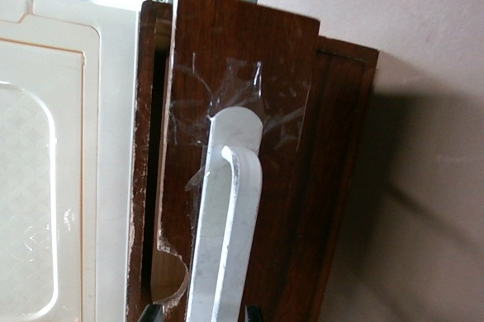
[request] Is the gripper pointing at the white bar handle tightly enough, meaning within 10 mm?
[reply] nope
[request] How much more must the gripper move forward for its fingers to be level with the white bar handle, in mm?
[reply] 6
